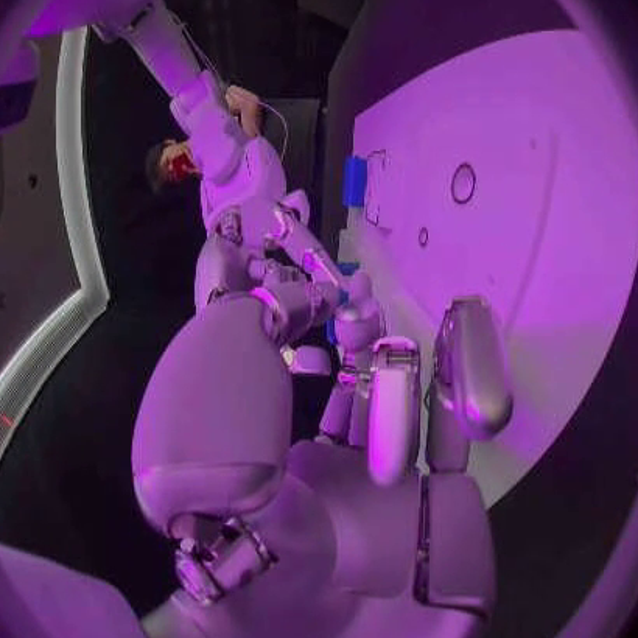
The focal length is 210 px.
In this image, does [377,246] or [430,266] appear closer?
[430,266]

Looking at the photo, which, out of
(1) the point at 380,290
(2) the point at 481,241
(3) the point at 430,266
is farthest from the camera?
(1) the point at 380,290

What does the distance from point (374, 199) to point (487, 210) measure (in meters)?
0.149

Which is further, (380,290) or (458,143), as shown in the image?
(380,290)

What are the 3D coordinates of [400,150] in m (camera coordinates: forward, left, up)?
(0.186, -0.088, 0.143)

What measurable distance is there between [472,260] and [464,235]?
0.015 m

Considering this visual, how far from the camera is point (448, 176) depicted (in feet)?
0.405

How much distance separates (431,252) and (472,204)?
0.048 m

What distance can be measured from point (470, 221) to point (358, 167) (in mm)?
205

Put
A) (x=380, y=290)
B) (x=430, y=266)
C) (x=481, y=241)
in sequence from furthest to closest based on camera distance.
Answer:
(x=380, y=290), (x=430, y=266), (x=481, y=241)

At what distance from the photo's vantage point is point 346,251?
1.240ft

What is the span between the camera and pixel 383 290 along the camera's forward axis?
0.240 metres

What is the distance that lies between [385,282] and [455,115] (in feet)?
0.512

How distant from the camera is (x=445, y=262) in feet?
0.438

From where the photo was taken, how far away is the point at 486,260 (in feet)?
0.321

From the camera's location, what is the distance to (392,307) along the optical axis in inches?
8.59

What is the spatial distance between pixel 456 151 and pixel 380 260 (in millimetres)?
142

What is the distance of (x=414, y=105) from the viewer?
15.2 cm

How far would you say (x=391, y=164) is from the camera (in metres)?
0.199

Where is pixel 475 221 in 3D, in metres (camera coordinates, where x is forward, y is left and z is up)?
(0.104, -0.097, 0.048)

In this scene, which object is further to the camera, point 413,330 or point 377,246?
point 377,246

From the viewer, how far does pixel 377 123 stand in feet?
0.762

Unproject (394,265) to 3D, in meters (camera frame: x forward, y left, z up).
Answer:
(0.213, -0.081, 0.046)
